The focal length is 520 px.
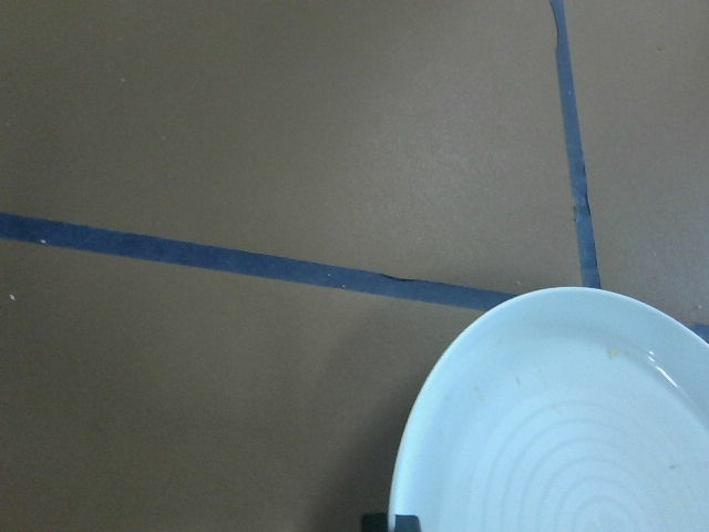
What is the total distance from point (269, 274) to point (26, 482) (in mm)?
105

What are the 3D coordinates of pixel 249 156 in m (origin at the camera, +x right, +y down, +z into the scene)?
(-0.045, -0.048, 0.221)

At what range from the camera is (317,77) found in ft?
0.80

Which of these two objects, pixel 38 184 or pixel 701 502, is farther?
pixel 701 502

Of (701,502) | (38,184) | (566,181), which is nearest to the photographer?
(38,184)

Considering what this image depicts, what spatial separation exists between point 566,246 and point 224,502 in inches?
7.44

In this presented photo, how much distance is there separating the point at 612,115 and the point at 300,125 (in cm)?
17.9

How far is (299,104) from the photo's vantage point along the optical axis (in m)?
0.24

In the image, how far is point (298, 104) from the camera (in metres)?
0.24

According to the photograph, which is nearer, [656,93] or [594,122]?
[594,122]

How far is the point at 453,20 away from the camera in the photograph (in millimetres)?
280

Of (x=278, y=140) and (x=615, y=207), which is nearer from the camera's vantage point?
(x=278, y=140)

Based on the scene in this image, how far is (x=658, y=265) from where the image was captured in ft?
0.86

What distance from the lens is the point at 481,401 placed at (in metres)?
0.19

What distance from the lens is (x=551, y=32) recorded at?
299 millimetres

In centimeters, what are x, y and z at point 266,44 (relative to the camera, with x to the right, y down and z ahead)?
(-4.2, -10.6, 24.3)

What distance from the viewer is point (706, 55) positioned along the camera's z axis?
0.33 meters

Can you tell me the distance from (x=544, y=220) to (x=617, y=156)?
0.07 m

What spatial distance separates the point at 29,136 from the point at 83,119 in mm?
21

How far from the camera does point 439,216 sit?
23.7 cm

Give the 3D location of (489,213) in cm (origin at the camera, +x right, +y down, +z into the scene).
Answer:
(6.4, -2.7, 24.5)

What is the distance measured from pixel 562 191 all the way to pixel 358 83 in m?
0.12

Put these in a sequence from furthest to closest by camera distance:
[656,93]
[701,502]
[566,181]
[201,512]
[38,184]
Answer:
[656,93] > [566,181] > [701,502] > [38,184] > [201,512]
